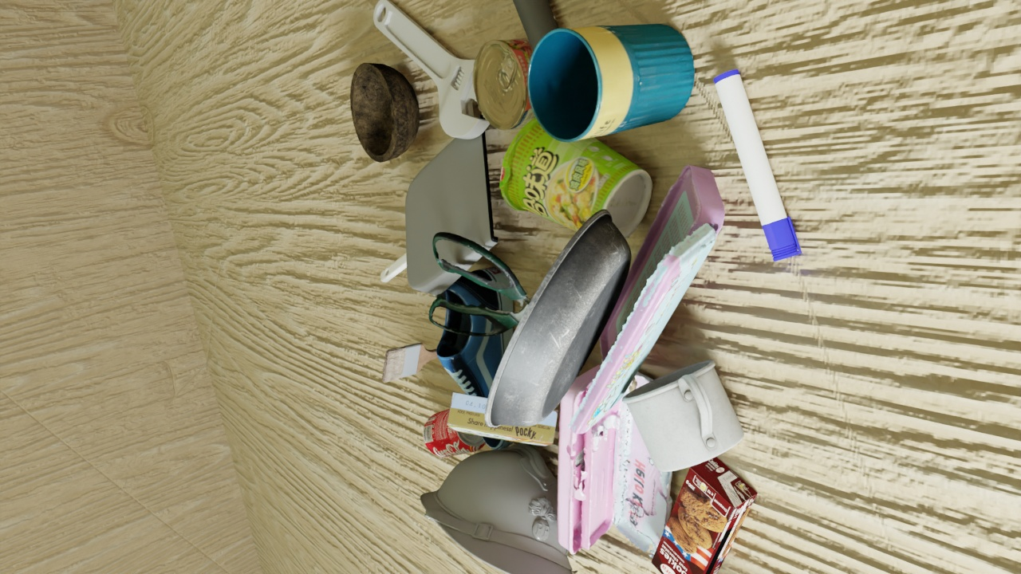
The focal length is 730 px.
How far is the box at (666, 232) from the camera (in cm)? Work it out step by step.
Edges: (698, 167), (603, 357)
Actual size ≈ 17.4 cm
Size in pixels = √((698 − 603)² + (357 − 167)²) = 212 px
Distance from the camera = focal length × actual size / size in pixels = 730 × 17.4 / 212 = 59.9 cm
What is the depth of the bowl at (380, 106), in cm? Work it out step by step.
Edges: (381, 63), (381, 162)
Actual size ≈ 12.4 cm
Size in pixels = 162 − 63 = 99 px
Distance from the camera = focal length × actual size / size in pixels = 730 × 12.4 / 99 = 91.4 cm
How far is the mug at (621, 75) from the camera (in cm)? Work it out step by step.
Edges: (528, 82), (694, 82)
Actual size ≈ 13.2 cm
Size in pixels = 694 − 528 = 166 px
Distance from the camera = focal length × actual size / size in pixels = 730 × 13.2 / 166 = 58.0 cm
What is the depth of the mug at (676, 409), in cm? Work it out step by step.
Edges: (641, 437), (729, 399)
Actual size ≈ 7.9 cm
Size in pixels = √((729 − 641)² + (437 − 399)²) = 96 px
Distance from the camera = focal length × actual size / size in pixels = 730 × 7.9 / 96 = 60.1 cm
